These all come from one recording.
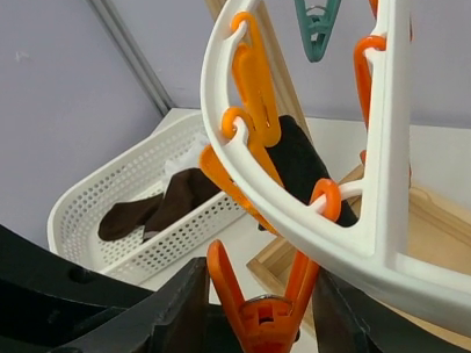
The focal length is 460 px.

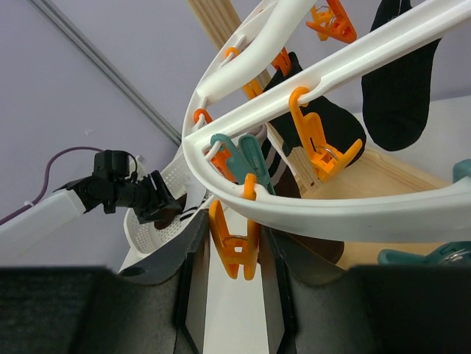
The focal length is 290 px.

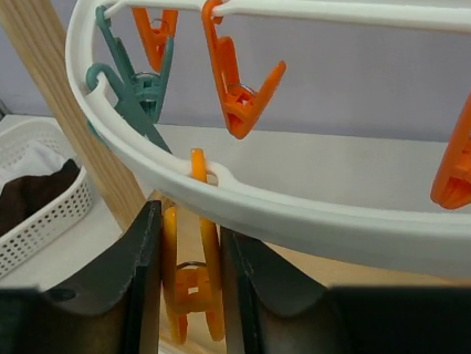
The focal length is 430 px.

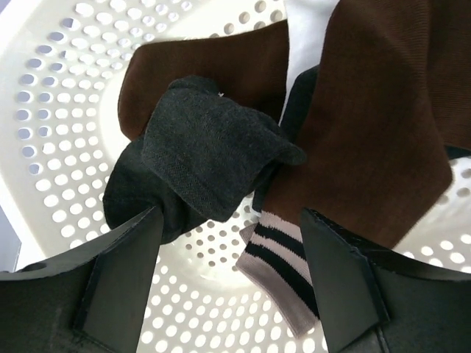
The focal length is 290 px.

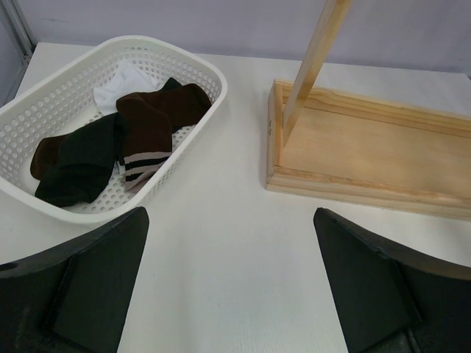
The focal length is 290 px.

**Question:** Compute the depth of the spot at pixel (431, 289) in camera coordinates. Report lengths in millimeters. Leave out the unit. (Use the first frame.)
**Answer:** 88

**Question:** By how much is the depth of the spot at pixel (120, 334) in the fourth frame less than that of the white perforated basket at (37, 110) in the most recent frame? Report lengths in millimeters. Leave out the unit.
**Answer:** 329

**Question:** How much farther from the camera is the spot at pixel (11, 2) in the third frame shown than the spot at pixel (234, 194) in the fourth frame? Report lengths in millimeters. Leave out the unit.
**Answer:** 170

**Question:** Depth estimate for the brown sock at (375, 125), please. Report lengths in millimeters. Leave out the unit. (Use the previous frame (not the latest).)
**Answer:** 139

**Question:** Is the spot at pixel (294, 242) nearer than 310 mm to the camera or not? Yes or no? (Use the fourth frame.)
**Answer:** Yes

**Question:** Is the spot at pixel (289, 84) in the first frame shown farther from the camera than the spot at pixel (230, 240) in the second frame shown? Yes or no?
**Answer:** Yes

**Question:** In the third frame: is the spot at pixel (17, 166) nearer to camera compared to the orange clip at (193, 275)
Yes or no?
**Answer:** No

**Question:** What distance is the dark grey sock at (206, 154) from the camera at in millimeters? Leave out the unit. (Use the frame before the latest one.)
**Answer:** 158

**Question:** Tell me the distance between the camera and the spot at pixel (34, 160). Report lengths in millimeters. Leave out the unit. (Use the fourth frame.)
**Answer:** 188

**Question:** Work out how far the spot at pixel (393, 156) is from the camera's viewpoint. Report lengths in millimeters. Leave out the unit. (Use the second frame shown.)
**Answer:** 599

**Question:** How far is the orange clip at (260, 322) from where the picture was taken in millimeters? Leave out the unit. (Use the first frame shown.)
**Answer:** 149

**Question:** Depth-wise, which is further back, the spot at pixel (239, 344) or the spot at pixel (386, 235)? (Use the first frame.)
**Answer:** spot at pixel (239, 344)

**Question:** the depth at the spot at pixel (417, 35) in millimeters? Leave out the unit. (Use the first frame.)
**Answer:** 628

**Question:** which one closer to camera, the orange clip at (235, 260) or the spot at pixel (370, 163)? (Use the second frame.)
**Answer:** orange clip at (235, 260)

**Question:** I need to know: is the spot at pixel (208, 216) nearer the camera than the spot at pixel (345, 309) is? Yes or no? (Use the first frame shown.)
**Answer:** No

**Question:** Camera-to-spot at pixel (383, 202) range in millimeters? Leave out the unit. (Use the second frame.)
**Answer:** 86

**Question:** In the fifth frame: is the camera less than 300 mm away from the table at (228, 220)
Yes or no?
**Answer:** No

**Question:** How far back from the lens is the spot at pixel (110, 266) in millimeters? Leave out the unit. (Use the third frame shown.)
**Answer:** 90

